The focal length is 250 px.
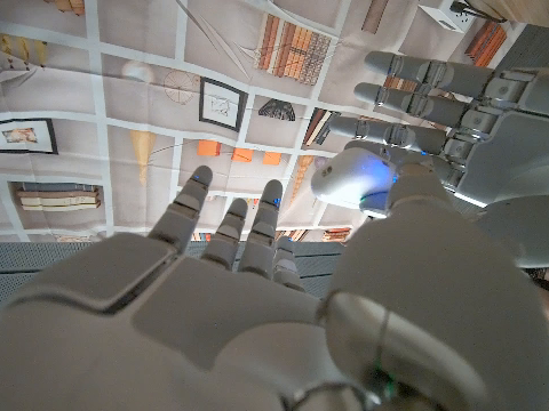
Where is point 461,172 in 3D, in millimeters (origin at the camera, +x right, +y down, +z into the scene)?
(143, -23, 194)

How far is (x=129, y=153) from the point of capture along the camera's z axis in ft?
2.02

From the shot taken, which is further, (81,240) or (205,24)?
(81,240)

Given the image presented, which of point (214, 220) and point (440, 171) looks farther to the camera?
point (214, 220)

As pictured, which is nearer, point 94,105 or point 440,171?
point 440,171

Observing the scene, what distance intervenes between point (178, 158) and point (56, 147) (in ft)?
0.82

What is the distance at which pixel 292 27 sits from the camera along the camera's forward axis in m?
0.59

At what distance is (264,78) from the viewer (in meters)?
0.62

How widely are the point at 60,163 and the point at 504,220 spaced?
2.525 ft

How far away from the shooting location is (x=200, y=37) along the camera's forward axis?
0.54m

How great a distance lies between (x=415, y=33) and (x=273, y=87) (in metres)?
0.43

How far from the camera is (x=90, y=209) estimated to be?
0.68 m

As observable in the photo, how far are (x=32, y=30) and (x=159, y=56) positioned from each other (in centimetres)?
19.1

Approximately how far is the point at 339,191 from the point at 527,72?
0.458 ft

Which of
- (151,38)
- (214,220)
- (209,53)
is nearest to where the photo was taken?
(151,38)

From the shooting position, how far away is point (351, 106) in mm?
762

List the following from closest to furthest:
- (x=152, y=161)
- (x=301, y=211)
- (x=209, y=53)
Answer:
(x=209, y=53) < (x=152, y=161) < (x=301, y=211)

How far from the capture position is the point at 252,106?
65.5 centimetres

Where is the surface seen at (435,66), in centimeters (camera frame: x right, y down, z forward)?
(12.2, -9.7, 19.6)

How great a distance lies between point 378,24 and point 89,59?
650 millimetres

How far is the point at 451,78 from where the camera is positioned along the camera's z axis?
7.45 inches

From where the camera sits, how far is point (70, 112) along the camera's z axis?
52.2cm

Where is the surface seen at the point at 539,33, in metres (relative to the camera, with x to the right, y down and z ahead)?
(1.082, -0.648, 1.051)
